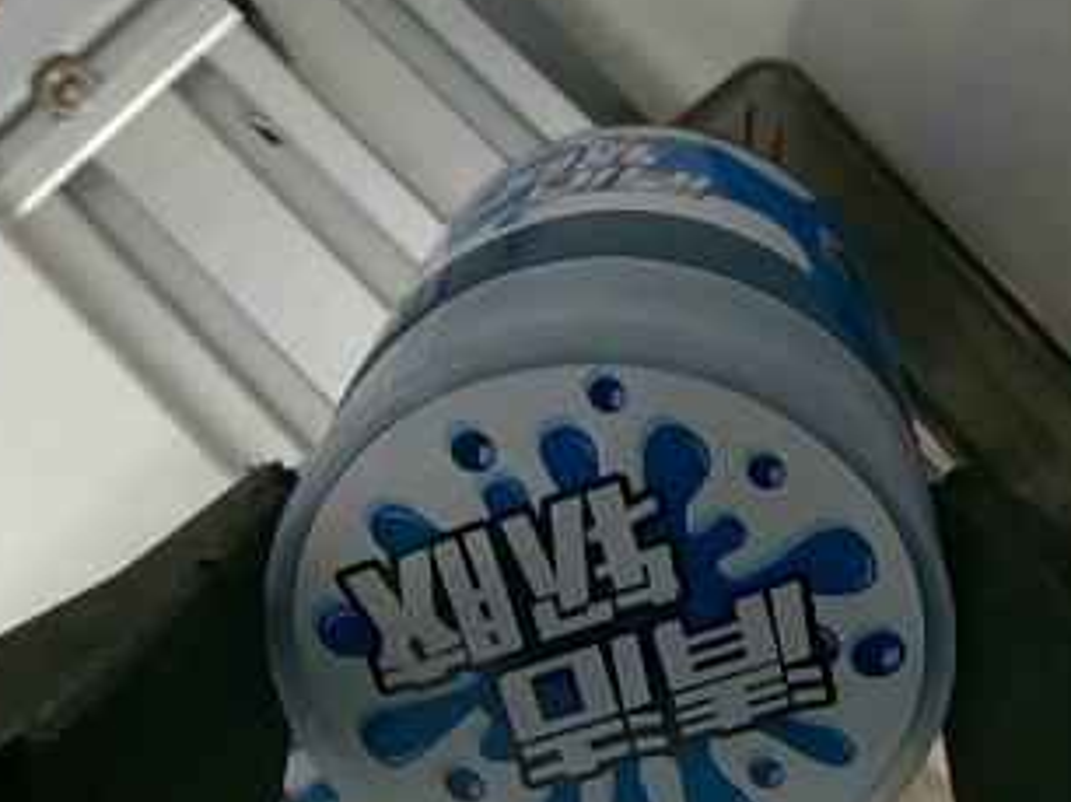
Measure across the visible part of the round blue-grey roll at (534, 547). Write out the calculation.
Physical span ≈ 5.9 cm
Edge pixels: (266, 615), (918, 452)
Span in the image = √((918 - 266)² + (615 - 452)²) = 672 px
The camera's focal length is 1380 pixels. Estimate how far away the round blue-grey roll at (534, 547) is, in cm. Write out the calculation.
Depth = focal length × physical span / span in the image = 1380 × 5.9 / 672 = 12.1 cm
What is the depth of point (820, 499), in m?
0.114
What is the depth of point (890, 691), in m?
0.119
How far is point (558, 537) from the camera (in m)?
0.117
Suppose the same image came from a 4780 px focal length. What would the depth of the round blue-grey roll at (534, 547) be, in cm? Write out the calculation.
Depth = focal length × physical span / span in the image = 4780 × 5.9 / 672 = 42.0 cm
